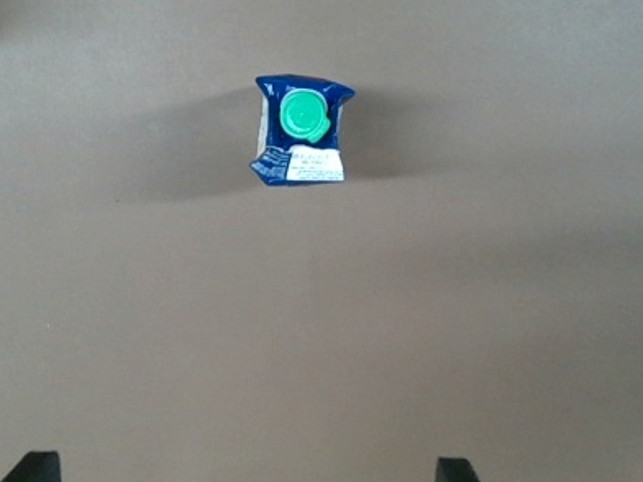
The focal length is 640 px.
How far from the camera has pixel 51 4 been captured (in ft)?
1.910

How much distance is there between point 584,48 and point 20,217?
57.3cm

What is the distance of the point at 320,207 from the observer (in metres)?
0.635

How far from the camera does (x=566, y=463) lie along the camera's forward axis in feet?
2.320

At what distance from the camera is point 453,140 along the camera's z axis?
0.627 metres

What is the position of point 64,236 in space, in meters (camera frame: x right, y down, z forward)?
(-0.260, -0.004, 0.629)

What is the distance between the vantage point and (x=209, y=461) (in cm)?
68.8

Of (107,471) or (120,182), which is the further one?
(107,471)

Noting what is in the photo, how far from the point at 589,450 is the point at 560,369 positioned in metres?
0.104

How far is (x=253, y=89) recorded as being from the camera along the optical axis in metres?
0.608

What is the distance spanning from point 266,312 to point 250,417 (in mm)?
120

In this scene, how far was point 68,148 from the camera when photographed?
61.1 cm

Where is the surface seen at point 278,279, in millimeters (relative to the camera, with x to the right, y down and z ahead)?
(-45, 40, 648)

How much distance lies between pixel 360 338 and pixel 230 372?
142 mm

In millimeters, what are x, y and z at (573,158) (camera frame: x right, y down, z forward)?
(246, -81, 636)

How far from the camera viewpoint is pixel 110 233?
0.630 metres

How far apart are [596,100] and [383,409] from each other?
0.377 meters

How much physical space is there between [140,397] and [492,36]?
50.9 centimetres

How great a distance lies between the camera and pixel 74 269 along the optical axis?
0.636 m

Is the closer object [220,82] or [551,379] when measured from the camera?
[220,82]
